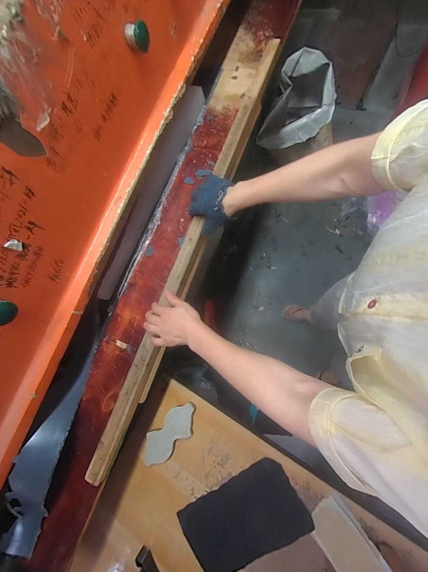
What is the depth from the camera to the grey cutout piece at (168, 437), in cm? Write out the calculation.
Edges: (195, 407), (142, 461)
Real size parallel to the image plane ≈ 20.3 cm
Size in the image = √((195 − 142)² + (461 − 407)²) = 76 px
Focal length ≈ 220 px
Depth = focal length × real size ÷ size in the image = 220 × 20.3 ÷ 76 = 58.8 cm
